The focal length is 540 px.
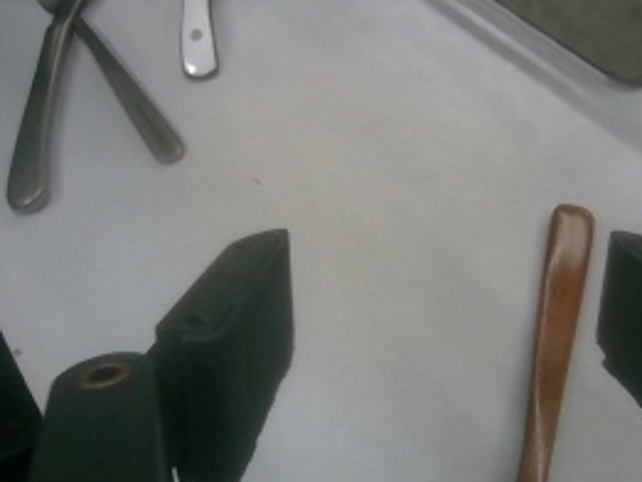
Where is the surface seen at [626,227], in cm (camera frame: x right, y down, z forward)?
(11.6, -0.5, 19.0)

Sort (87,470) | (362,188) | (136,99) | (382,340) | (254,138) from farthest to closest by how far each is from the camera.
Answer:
(136,99)
(254,138)
(362,188)
(382,340)
(87,470)

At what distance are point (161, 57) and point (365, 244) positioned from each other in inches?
5.99

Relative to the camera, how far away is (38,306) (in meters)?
0.23

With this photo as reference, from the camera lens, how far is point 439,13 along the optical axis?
0.851 ft

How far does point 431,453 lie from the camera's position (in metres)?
0.17

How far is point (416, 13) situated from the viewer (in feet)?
0.86

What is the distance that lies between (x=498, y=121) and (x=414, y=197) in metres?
0.05

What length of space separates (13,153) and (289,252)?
0.21 meters

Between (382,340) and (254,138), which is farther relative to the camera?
(254,138)

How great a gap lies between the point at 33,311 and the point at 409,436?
0.15 metres

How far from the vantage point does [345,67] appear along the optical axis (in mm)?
254

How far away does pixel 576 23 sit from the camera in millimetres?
217

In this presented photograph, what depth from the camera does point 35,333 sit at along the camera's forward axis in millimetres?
220

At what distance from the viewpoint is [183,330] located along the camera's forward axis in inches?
2.79

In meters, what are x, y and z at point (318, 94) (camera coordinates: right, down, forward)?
(0.000, -0.068, 0.249)

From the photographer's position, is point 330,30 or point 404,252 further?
point 330,30

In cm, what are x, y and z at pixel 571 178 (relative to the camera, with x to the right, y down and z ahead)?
(10.1, -2.5, 20.3)

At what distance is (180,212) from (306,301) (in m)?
0.07

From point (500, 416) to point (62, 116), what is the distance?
0.24m

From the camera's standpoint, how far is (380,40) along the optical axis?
0.848 ft

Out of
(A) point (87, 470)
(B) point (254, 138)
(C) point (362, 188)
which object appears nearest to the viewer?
(A) point (87, 470)

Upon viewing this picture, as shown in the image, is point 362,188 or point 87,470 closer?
point 87,470
